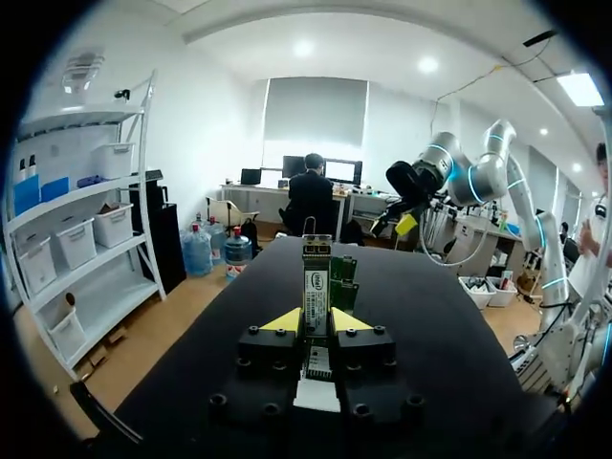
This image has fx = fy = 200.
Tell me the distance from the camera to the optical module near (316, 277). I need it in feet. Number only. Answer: 0.4
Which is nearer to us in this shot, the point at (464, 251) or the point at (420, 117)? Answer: point at (464, 251)
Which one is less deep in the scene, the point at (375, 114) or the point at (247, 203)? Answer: point at (375, 114)
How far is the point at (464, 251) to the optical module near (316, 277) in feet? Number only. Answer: 7.1
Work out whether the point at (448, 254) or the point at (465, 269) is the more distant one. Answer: point at (448, 254)
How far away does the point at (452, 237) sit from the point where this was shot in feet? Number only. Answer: 6.3
